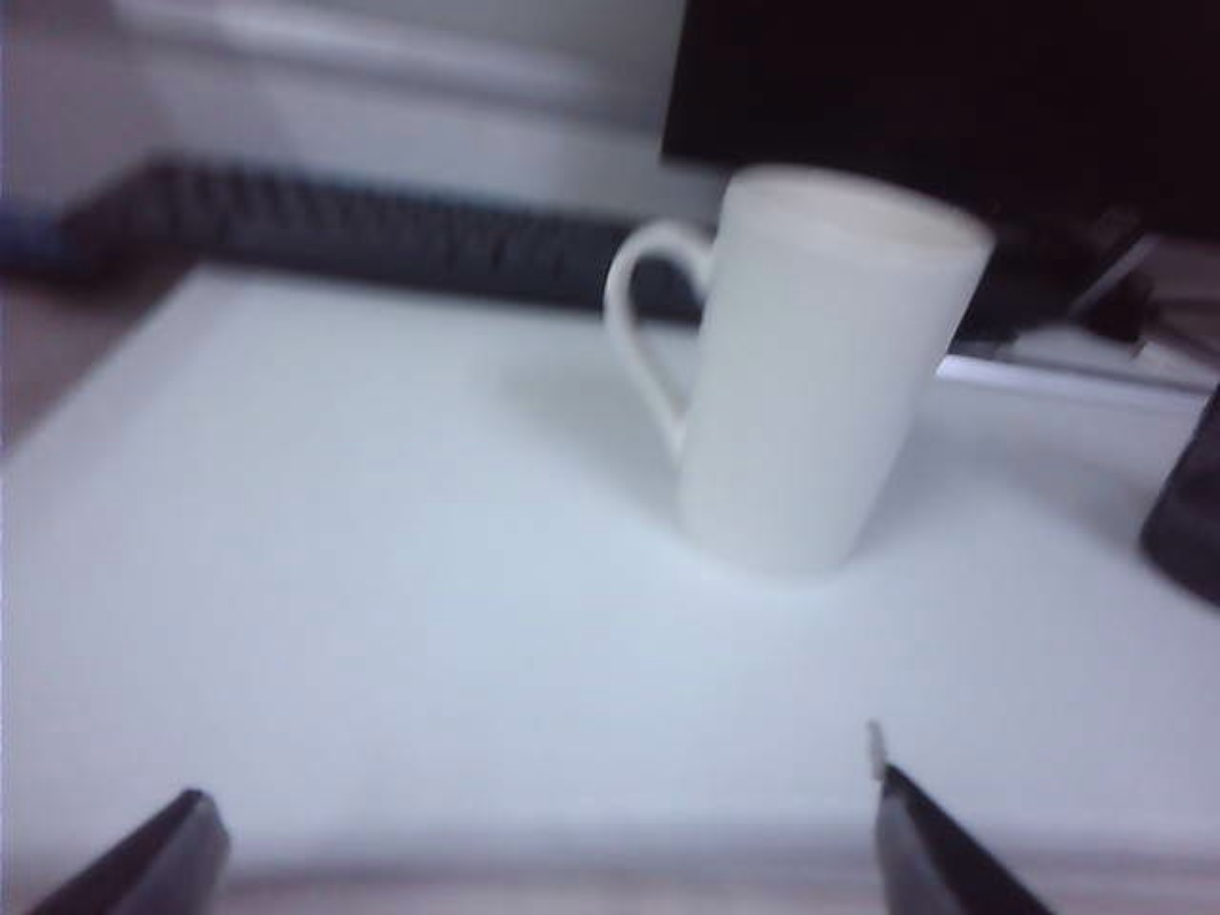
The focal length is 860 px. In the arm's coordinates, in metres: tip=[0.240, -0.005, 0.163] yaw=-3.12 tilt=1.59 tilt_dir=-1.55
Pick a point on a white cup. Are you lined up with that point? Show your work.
White cup: pixel (809, 374)
Going straight down, the gripper lands: below the picture
Offset right in the picture ≈ 0.067 m
Offset up in the picture ≈ 0.182 m
Picture right, in the arm's axes = (cos(yaw), sin(yaw)) = (cos(-3.12), sin(-3.12)) = (-1.000, -0.022)
Picture up, in the arm's axes = (-sin(yaw), cos(yaw)) = (0.022, -1.000)
Move = offset right * picture right + offset up * picture up = 0.067 * (-1.000, -0.022) + 0.182 * (0.022, -1.000) = (-0.063, -0.183) m
Goal = tip + move = (0.240, -0.005) + (-0.063, -0.183) = (0.177, -0.188) m
Length of the move = sqrt((-0.063)^2 + (-0.183)^2) = 0.194 m
Lined up (within 0.02 m)? 0.194 >= 0.02, so no
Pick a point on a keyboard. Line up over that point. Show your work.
Keyboard: pixel (382, 227)
Going straight down, the gripper lands: below the picture
Offset right in the picture ≈ -0.122 m
Offset up in the picture ≈ 0.422 m
Picture right, in the arm's axes = (cos(yaw), sin(yaw)) = (cos(-3.12), sin(-3.12)) = (-1.000, -0.022)
Picture up, in the arm's axes = (-sin(yaw), cos(yaw)) = (0.022, -1.000)
Move = offset right * picture right + offset up * picture up = -0.122 * (-1.000, -0.022) + 0.422 * (0.022, -1.000) = (0.131, -0.419) m
Goal = tip + move = (0.240, -0.005) + (0.131, -0.419) = (0.371, -0.424) m
Length of the move = sqrt(0.131^2 + (-0.419)^2) = 0.439 m
Already lined up (within 0.02 m)? 0.439 >= 0.02, so no
